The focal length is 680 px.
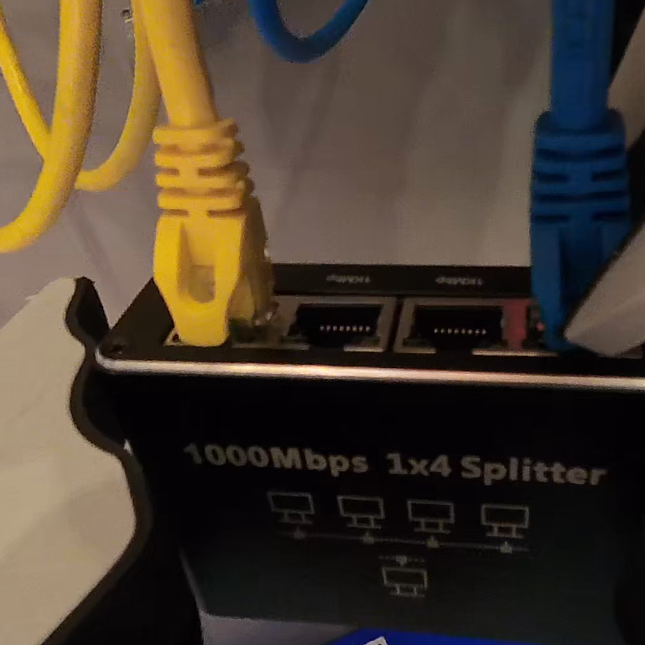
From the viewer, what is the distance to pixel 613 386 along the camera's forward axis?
79 mm

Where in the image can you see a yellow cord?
(201, 205)

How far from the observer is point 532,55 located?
299mm

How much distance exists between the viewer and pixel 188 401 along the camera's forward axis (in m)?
0.096

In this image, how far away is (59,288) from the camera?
0.392 feet

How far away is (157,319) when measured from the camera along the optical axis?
10.2 centimetres

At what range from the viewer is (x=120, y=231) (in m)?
0.288

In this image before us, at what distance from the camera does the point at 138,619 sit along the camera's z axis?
0.236ft

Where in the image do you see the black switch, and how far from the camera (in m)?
(403,472), 0.094 m

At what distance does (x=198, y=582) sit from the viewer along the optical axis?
0.118 meters

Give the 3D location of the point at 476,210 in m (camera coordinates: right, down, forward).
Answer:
(0.077, -0.054, 0.319)
